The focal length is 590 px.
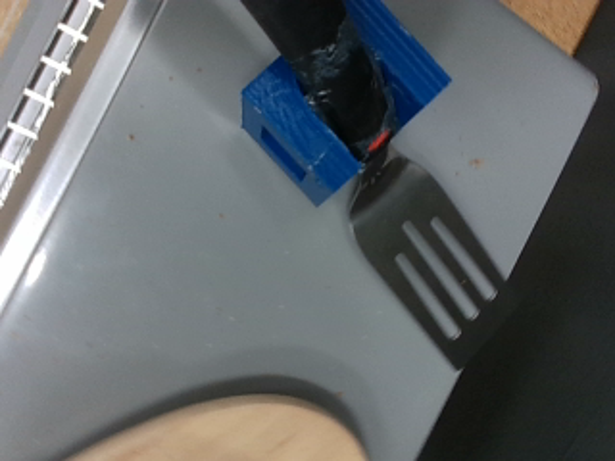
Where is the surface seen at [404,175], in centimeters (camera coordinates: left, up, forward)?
(-3.4, 2.0, 22.4)

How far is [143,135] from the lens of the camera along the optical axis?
196 mm

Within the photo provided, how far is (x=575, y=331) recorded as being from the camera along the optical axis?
40.7 centimetres

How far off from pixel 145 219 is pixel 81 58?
0.06 meters

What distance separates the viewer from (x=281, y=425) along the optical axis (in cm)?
20.8

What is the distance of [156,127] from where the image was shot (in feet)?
0.65

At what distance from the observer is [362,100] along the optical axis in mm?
173

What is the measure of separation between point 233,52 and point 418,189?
0.09 meters

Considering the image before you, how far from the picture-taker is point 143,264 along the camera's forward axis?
0.20 m

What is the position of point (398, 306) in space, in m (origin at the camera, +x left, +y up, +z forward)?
(-0.033, -0.032, 0.239)

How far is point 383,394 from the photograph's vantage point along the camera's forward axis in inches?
9.59

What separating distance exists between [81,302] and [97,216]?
30 millimetres

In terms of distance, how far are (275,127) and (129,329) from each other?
9.0 cm

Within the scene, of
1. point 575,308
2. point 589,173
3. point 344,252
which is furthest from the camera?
point 589,173

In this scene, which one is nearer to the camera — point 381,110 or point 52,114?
point 381,110

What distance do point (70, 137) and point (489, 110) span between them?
0.16 m

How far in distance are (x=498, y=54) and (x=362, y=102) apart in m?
0.09

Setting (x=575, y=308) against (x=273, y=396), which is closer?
(x=273, y=396)

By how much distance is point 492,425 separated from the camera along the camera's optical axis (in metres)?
0.42

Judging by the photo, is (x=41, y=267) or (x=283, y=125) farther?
(x=41, y=267)

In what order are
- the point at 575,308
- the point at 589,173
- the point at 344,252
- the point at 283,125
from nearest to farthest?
the point at 283,125
the point at 344,252
the point at 575,308
the point at 589,173

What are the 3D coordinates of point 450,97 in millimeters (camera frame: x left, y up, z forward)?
(-53, 52, 233)

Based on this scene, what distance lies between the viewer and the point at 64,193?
0.629 ft
